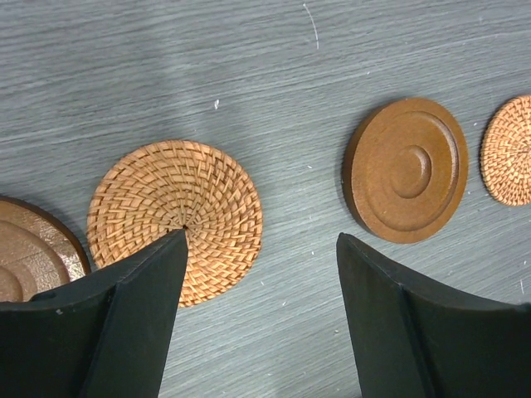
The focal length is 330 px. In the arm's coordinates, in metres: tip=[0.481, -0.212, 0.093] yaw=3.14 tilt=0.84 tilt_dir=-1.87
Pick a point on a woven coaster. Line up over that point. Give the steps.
Woven coaster: at (174, 215)
Going straight down, the gripper lands at: (230, 217)
Error right in the image: about -0.035 m
Error up in the image: about 0.002 m
Image right, in the arm's axes = (cos(yaw), sin(yaw)) = (cos(3.14), sin(3.14)) = (-1.000, 0.002)
Image up, in the arm's axes = (-sin(yaw), cos(yaw)) = (-0.002, -1.000)
Move = error right * image right + error up * image up = -0.035 * (-1.000, 0.002) + 0.002 * (-0.002, -1.000) = (0.035, -0.002) m
New position = tip + move = (0.481, -0.212) + (0.035, -0.002) = (0.516, -0.214) m
Length of the move = sqrt(0.035^2 + (-0.002)^2) = 0.035 m
Lined up already (within 0.02 m)? 0.035 >= 0.02, so no
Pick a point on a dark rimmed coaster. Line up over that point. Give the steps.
Dark rimmed coaster: at (406, 168)
Going straight down, the gripper lands at: (230, 217)
Error right in the image: about 0.134 m
Error up in the image: about 0.033 m
Image right, in the arm's axes = (cos(yaw), sin(yaw)) = (cos(3.14), sin(3.14)) = (-1.000, 0.002)
Image up, in the arm's axes = (-sin(yaw), cos(yaw)) = (-0.002, -1.000)
Move = error right * image right + error up * image up = 0.134 * (-1.000, 0.002) + 0.033 * (-0.002, -1.000) = (-0.134, -0.033) m
New position = tip + move = (0.481, -0.212) + (-0.134, -0.033) = (0.347, -0.245) m
Length of the move = sqrt((-0.134)^2 + (-0.033)^2) = 0.138 m
Lined up already (within 0.02 m)? 0.138 >= 0.02, so no
